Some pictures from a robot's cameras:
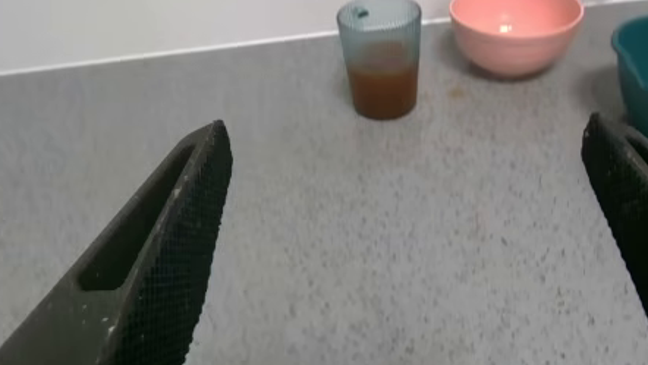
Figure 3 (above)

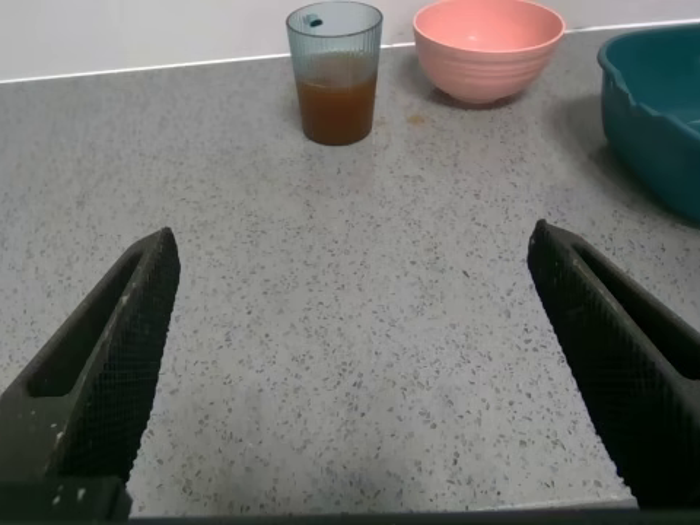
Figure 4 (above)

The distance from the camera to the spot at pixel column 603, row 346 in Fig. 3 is 29.8 centimetres.
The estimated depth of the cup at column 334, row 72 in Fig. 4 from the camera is 40.1 centimetres.
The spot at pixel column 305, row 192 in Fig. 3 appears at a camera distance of 44.5 centimetres.
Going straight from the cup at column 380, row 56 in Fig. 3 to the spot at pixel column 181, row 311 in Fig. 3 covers 39.0 centimetres.
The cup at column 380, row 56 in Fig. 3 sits 44.5 centimetres from the camera.
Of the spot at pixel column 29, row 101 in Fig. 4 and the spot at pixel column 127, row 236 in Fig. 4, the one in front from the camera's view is the spot at pixel column 127, row 236 in Fig. 4.
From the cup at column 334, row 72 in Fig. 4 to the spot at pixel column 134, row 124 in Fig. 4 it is 24.3 centimetres.
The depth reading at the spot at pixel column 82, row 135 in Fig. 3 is 56.6 centimetres.
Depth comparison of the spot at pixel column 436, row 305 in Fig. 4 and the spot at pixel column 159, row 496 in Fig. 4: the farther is the spot at pixel column 436, row 305 in Fig. 4.
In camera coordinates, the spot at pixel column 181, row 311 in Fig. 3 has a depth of 9.2 centimetres.
